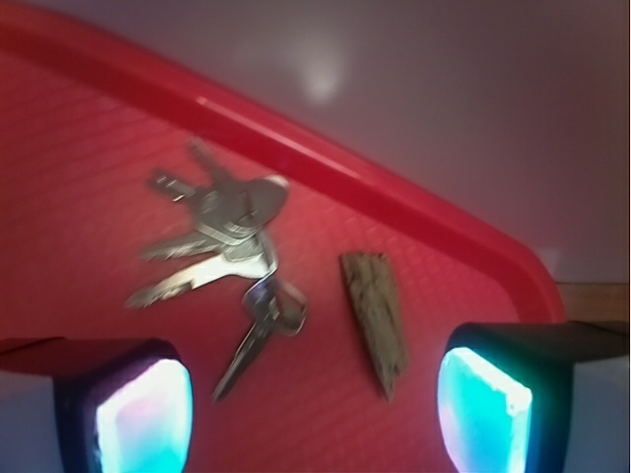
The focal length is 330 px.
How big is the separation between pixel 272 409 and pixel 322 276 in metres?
0.065

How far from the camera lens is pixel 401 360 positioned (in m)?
0.148

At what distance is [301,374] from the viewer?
0.489 ft

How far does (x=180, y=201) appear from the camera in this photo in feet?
0.478

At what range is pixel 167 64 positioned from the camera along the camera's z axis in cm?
13.8

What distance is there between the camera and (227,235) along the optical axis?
0.148 m

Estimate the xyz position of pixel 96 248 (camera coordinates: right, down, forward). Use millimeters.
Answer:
(-86, 3, 134)

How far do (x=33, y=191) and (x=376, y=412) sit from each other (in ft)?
0.609

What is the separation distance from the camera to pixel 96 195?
0.449ft

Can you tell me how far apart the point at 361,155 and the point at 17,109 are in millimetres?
159

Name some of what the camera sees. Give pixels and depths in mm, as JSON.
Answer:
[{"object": "fob", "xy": [377, 321], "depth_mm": 147}, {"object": "keys", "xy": [221, 237], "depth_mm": 147}]

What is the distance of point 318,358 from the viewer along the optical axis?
0.499ft

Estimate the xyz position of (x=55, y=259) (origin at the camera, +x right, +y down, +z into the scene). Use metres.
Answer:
(-0.102, 0.008, 0.130)

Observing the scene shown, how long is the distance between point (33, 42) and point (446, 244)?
8.68 inches

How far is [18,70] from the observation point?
13.3 cm
